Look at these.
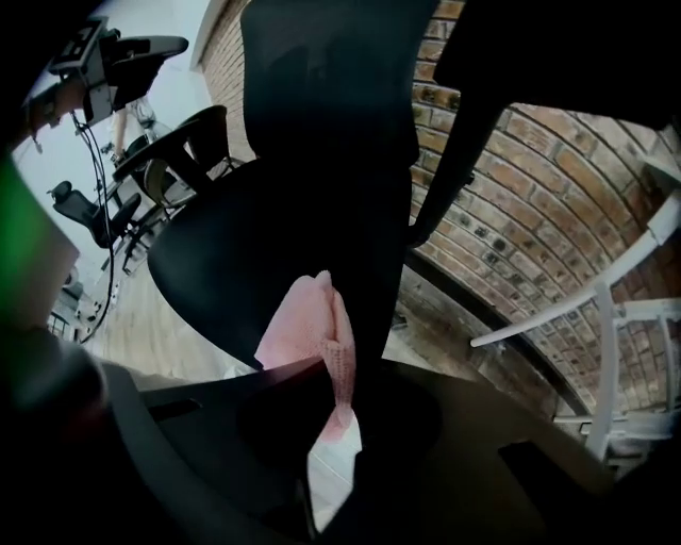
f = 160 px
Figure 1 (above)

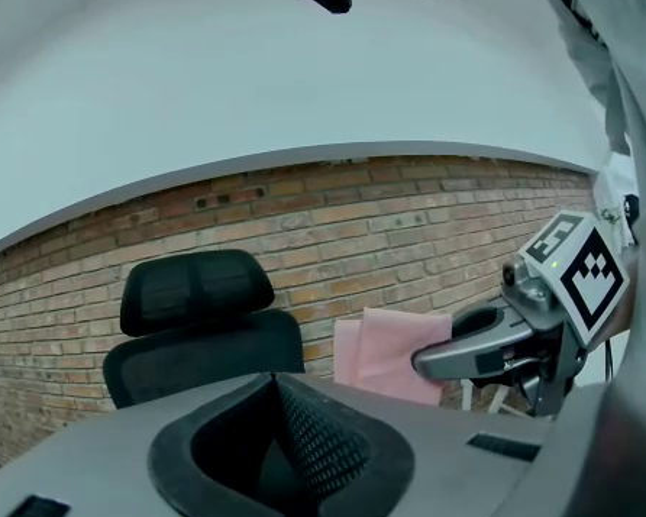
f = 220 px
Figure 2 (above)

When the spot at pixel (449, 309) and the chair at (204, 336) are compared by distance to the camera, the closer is the chair at (204, 336).
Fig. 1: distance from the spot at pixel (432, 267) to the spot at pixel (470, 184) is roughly 0.332 m
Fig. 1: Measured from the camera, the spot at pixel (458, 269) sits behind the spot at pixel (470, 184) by 0.172 m.
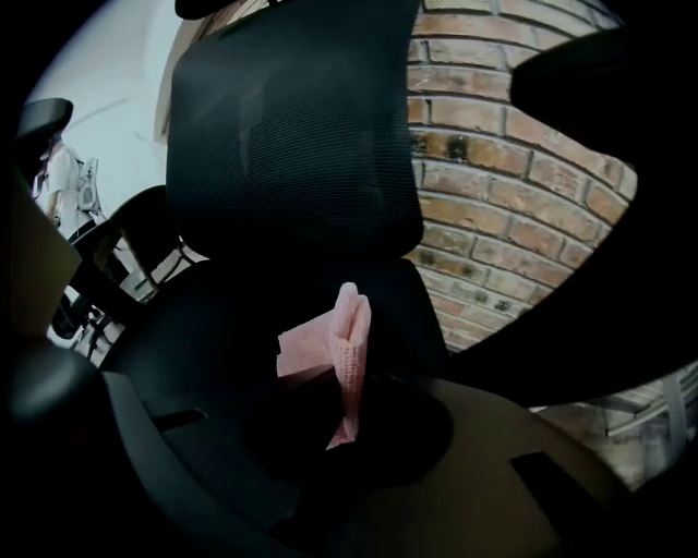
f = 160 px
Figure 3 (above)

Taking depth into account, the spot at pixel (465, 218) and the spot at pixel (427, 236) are 0.084 m apart.
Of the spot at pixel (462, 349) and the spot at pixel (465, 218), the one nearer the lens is the spot at pixel (465, 218).
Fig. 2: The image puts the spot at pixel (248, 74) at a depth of 0.578 m.
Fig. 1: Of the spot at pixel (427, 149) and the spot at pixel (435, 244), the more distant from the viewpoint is the spot at pixel (435, 244).
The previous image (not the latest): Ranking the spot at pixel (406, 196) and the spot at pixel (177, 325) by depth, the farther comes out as the spot at pixel (406, 196).
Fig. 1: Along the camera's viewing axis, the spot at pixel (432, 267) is 0.576 m out.
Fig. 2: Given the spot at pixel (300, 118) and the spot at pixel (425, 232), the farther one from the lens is the spot at pixel (425, 232).
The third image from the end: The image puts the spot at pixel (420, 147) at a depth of 0.349 m.
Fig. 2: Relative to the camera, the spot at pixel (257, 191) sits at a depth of 0.678 m.
